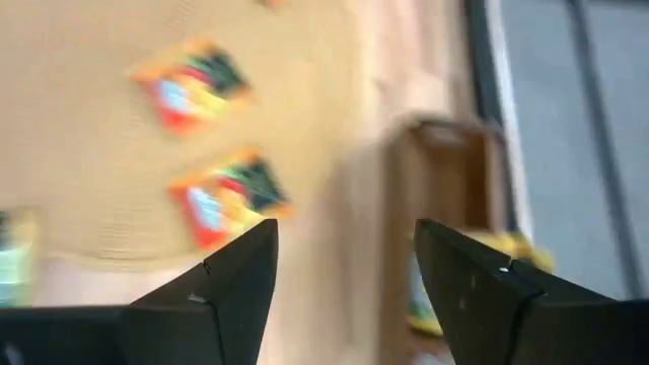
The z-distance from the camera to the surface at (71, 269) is 244 millimetres.
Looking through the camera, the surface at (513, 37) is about 1326 millimetres away.
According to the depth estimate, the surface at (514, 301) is 61 millimetres from the camera.
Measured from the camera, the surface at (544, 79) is 1312 millimetres away.
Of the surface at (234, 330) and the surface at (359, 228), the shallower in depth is the surface at (234, 330).
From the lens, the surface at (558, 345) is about 52 millimetres away.
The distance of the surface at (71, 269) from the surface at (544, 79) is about 1588 millimetres.
